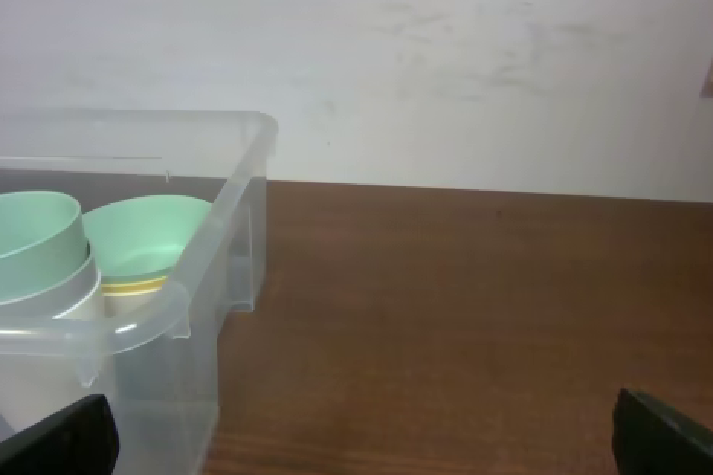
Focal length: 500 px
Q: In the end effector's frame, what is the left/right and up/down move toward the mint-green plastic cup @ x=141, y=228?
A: 7.1 inches left, then 3.6 inches down
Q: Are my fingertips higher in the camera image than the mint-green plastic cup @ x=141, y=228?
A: no
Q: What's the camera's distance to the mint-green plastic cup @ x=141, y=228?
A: 16.3 inches
